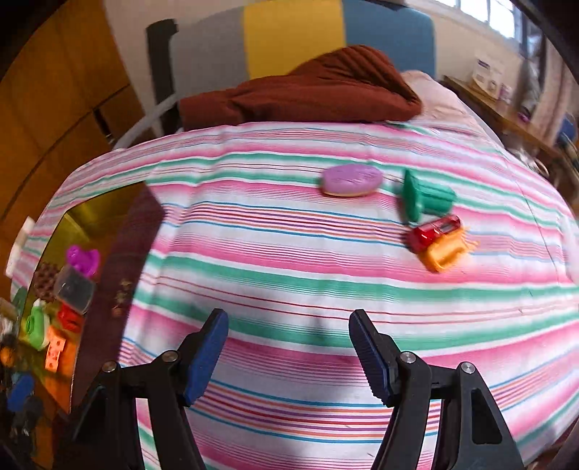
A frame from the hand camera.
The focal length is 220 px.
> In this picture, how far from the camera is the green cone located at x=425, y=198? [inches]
7.8in.
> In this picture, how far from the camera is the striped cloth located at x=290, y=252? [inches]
8.1in.
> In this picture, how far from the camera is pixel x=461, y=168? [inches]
10.1in.
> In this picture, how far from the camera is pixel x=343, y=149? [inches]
11.3in.
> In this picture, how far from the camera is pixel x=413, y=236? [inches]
7.4in.
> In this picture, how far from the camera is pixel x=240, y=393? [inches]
5.5in.
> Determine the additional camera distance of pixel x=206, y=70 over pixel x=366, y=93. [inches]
14.1in.
